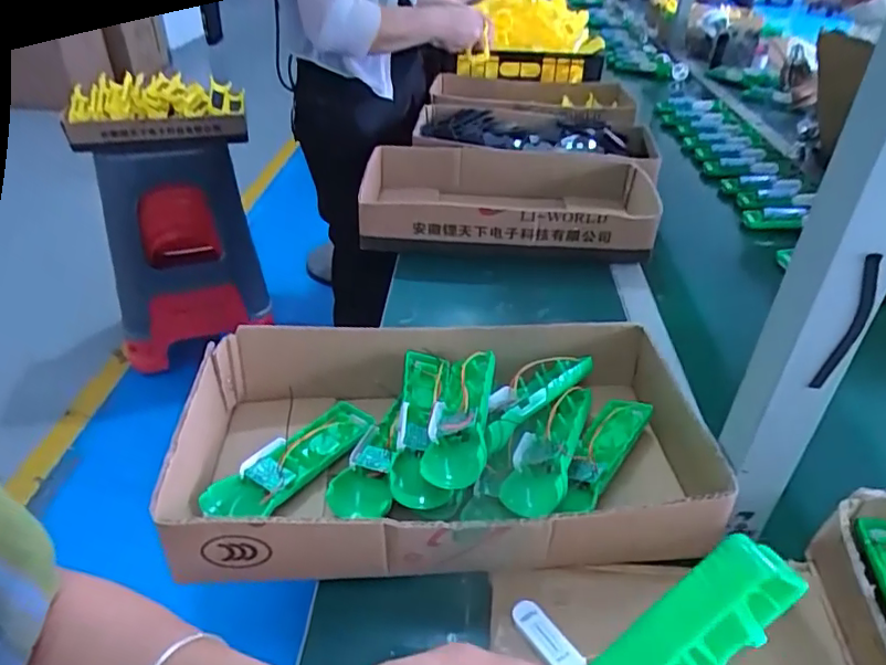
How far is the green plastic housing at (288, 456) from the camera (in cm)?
52.4
